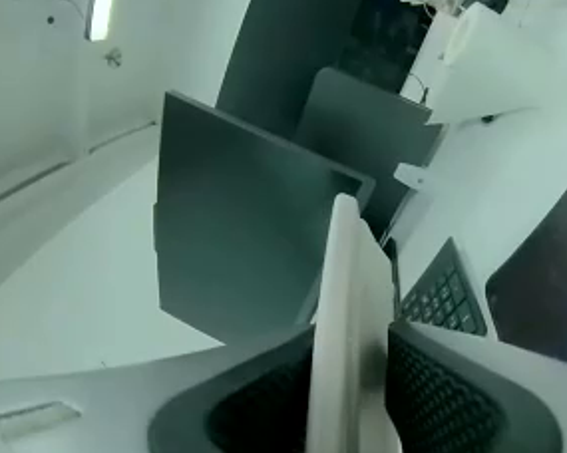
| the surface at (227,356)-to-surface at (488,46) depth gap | 12.5 centimetres |
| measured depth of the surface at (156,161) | 291.0 centimetres |
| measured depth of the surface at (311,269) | 46.5 centimetres |
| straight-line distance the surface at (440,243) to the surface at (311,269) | 19.7 centimetres |
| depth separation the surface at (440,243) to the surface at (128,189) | 218.7 centimetres |
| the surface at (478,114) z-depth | 30.0 centimetres |
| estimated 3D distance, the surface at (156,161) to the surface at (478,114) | 303.7 centimetres |
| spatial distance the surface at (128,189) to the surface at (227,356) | 280.5 centimetres |
